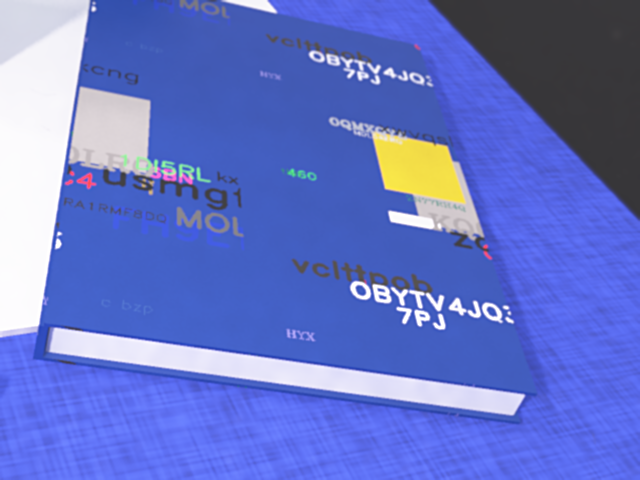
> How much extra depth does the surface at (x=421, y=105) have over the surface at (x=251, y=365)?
approximately 11.1 cm
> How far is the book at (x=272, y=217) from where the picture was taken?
approximately 28.4 cm
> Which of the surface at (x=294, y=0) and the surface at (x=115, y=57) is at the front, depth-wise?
the surface at (x=115, y=57)
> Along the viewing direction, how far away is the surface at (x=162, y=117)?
approximately 30.5 cm
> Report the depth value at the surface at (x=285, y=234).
approximately 27.9 cm
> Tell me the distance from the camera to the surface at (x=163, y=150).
approximately 29.3 cm
